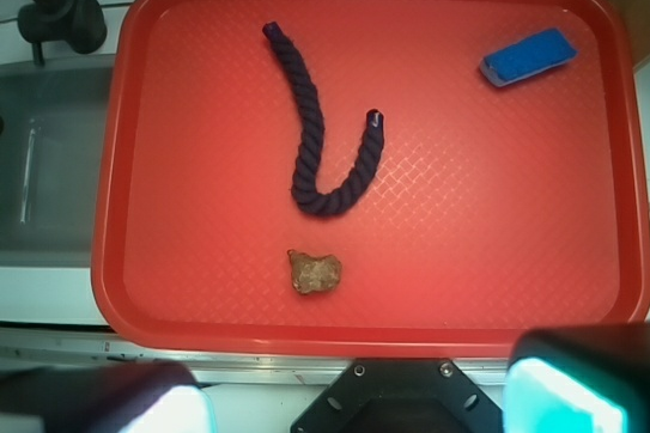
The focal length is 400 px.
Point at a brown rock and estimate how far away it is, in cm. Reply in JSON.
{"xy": [313, 273], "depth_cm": 27.4}
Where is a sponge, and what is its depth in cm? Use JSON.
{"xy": [529, 56], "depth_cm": 30.0}
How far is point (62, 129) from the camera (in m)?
0.307
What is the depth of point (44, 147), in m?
0.306
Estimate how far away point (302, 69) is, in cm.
29.8
